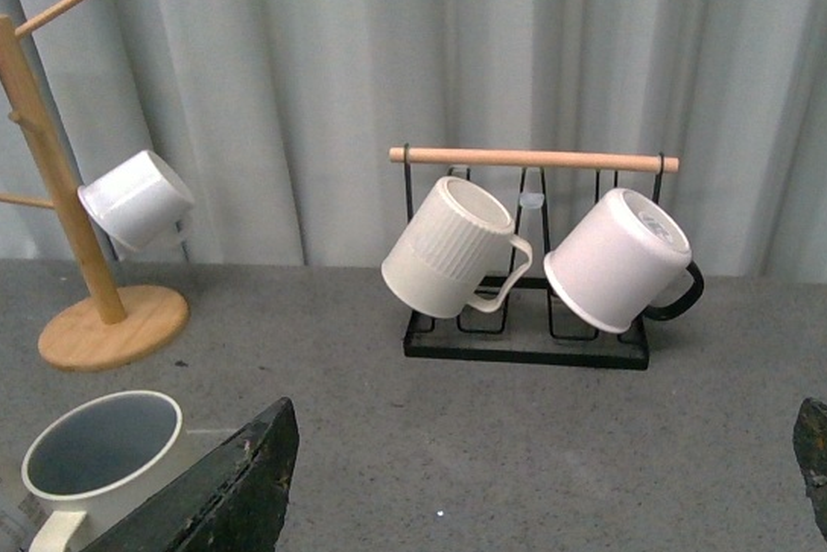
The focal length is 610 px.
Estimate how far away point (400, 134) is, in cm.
62.3
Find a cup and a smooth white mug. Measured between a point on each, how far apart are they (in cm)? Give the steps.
Cup: pixel (458, 233), depth ~ 47.5 cm
Smooth white mug: pixel (140, 198), depth ~ 52.3 cm
Gap across the image ~ 28.1 cm
Depth gap = 52.3 - 47.5 = 4.8 cm
Straight-line distance = sqrt(gap across the image**2 + depth gap**2) = sqrt(28.1**2 + 4.8**2) = 28.5 cm
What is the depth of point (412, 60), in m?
0.59
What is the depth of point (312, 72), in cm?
60.5
